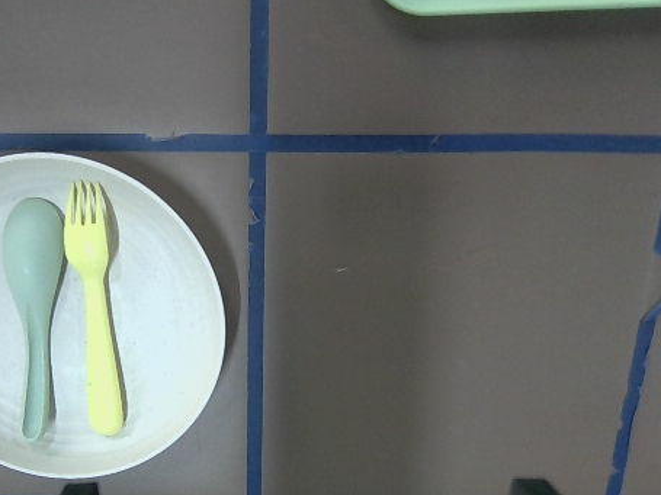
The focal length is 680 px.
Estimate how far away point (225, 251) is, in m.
0.407
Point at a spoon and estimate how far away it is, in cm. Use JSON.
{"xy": [35, 305], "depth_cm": 40.3}
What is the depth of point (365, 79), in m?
0.374
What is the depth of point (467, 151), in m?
0.384
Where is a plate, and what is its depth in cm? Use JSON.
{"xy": [163, 320], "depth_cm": 41.8}
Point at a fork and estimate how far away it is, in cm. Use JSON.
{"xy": [100, 334], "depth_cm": 41.0}
